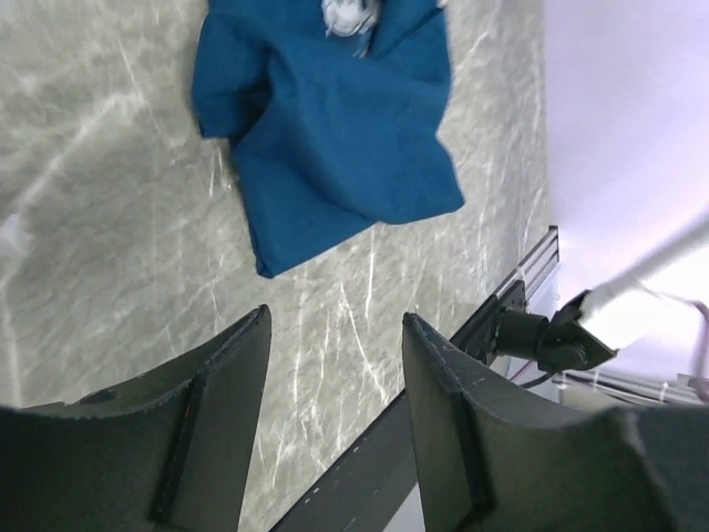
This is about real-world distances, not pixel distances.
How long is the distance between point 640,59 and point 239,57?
2.061 ft

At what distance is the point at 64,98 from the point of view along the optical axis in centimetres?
19.8

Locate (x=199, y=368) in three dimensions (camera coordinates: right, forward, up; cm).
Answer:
(-3.3, 9.2, -2.1)

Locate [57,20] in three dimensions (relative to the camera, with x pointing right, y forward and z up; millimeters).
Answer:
(-133, 193, 111)

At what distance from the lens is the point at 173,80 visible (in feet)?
0.77

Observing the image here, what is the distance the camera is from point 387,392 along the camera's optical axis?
0.43m

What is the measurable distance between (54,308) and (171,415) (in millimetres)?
174

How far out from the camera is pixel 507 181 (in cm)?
59.9

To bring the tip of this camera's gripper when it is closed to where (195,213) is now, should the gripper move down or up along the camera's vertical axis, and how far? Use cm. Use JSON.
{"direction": "up", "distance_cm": 5.0}

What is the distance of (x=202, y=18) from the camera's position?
243 millimetres

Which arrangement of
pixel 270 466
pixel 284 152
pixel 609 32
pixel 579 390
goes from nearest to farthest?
1. pixel 284 152
2. pixel 270 466
3. pixel 609 32
4. pixel 579 390

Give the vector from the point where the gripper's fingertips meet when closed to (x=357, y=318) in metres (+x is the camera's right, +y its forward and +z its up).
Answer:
(0.010, 0.229, -0.026)

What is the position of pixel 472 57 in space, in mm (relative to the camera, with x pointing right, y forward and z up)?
(134, 484, 238)

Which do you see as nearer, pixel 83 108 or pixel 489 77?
pixel 83 108

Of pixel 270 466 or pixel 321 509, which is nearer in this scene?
pixel 270 466

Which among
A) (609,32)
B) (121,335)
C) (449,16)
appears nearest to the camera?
(121,335)

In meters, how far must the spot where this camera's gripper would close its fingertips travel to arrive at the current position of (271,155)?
0.14

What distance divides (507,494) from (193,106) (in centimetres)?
25.0

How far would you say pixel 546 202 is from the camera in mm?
735

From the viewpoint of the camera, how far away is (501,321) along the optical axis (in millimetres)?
585

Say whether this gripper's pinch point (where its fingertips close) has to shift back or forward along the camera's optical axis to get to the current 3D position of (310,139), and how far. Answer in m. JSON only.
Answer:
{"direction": "forward", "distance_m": 0.088}

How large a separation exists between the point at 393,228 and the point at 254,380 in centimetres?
29.4

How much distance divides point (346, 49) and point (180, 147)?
0.501 ft

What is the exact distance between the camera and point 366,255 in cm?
37.8

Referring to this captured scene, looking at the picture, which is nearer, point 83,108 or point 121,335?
point 83,108

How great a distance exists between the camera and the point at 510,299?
632 millimetres

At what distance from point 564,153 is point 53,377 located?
2.482ft
